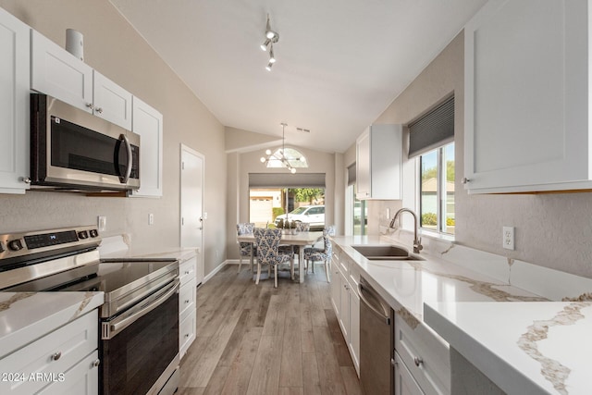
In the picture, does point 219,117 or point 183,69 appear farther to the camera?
point 219,117

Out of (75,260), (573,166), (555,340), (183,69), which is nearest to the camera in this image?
(555,340)

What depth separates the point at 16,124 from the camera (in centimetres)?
111

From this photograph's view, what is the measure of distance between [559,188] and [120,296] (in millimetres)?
1716

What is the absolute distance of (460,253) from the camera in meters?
1.73

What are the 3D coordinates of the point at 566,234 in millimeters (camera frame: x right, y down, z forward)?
(1083, 148, 1087)

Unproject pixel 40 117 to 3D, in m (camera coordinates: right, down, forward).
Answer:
(-1.11, -0.34, 1.17)

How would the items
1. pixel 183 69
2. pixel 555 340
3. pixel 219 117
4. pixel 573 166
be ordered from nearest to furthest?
1. pixel 555 340
2. pixel 573 166
3. pixel 183 69
4. pixel 219 117

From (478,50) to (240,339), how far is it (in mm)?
2788

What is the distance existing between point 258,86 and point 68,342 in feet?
10.1

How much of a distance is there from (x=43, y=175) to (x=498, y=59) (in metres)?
1.91

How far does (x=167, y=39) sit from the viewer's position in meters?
2.72

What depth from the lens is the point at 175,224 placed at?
3.47 meters

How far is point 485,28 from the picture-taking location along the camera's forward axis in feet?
3.59

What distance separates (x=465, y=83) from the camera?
3.98ft

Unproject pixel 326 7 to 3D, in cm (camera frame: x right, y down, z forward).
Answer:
(20, -124, 177)

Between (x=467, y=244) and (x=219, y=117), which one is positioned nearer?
(x=467, y=244)

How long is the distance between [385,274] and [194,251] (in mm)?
1630

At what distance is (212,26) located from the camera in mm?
2363

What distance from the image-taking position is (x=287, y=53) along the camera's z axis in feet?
7.98

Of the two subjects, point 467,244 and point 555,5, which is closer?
point 555,5

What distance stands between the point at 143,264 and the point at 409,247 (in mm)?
2089

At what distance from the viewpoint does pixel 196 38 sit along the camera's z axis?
2617 mm
